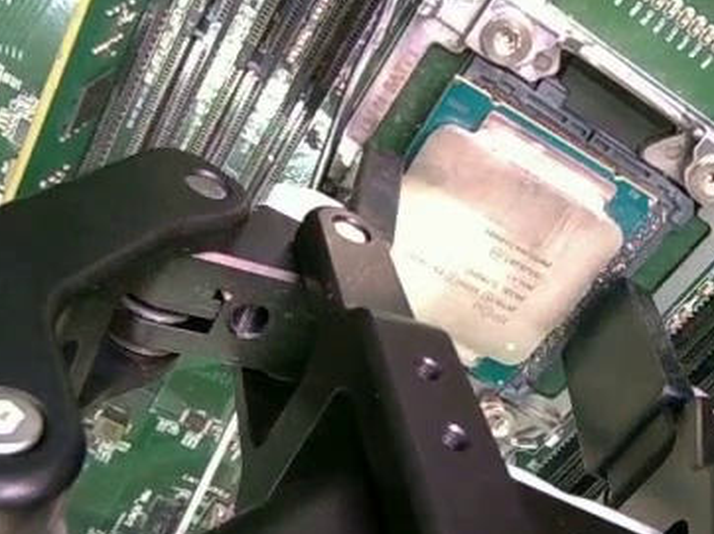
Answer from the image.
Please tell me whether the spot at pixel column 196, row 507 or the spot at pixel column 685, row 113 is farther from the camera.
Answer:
The spot at pixel column 196, row 507
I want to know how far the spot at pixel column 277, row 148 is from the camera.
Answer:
15.0 cm
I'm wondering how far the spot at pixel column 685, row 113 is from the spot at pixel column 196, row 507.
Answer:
15.1 cm
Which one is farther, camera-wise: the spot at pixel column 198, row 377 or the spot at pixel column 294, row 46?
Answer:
The spot at pixel column 198, row 377
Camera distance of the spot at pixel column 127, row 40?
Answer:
13.5 cm
